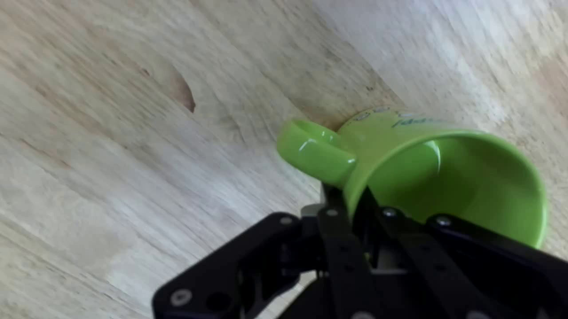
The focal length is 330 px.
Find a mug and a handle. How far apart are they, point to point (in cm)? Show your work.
Mug: at (448, 177), depth ≈ 21.1 cm
Handle: at (310, 151), depth ≈ 15.8 cm
Difference across the image ≈ 9.5 cm
Depth difference = 21.1 - 15.8 = 5.3 cm
Straight-line distance = √(difference across the image² + depth difference²) = √(9.5² + 5.3²) = 10.9 cm
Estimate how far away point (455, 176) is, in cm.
20.4
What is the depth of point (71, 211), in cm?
24.0
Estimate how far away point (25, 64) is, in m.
0.20
